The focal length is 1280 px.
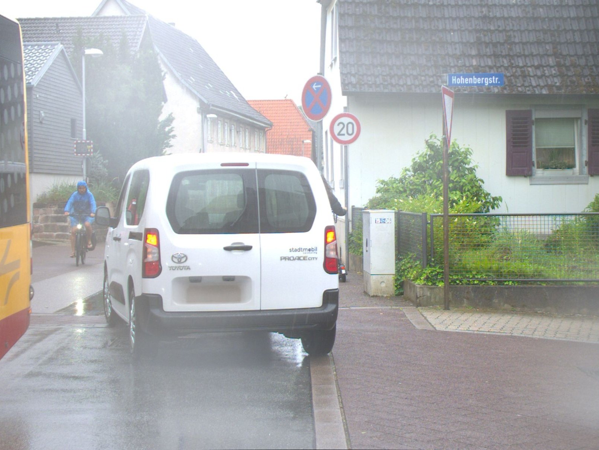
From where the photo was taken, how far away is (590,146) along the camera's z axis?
81.3ft

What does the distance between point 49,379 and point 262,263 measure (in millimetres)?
1953

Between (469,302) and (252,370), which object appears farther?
(469,302)

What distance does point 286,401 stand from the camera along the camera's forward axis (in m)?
10.4

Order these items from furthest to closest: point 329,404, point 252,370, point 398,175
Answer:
point 398,175, point 252,370, point 329,404

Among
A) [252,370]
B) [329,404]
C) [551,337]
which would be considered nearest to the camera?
[329,404]

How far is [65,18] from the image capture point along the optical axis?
57513 mm

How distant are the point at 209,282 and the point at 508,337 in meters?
4.00

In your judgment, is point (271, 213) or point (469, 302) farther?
point (469, 302)

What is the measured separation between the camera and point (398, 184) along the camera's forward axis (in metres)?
24.0

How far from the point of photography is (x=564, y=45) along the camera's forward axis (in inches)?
993

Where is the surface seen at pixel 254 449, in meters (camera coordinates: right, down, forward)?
(-0.38, 1.84, 10.59)

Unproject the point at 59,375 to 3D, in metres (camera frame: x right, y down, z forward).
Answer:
(-1.96, 1.21, 10.47)

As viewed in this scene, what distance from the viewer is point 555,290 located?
14858 millimetres

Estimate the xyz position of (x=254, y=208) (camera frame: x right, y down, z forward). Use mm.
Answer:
(-376, -134, 10632)

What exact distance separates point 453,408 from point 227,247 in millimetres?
2482

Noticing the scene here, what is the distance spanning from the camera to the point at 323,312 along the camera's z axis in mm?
10761

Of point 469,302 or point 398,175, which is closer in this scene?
point 469,302

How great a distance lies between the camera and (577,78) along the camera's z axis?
24585 millimetres

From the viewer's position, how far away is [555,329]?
13.6 m

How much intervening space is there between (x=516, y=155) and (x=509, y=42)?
92.8 inches

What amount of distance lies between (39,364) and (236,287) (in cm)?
180

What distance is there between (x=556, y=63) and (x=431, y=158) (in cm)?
360
